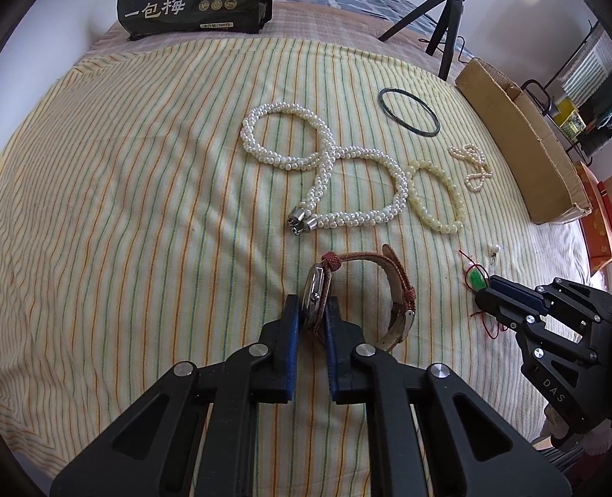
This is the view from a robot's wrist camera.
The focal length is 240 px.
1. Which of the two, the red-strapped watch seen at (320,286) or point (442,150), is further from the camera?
point (442,150)
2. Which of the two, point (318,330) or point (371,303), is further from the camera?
point (371,303)
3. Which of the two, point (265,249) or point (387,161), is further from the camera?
point (387,161)
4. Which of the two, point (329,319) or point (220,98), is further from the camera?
point (220,98)
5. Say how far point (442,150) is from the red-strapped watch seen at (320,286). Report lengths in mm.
177
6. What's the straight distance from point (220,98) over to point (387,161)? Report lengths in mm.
139
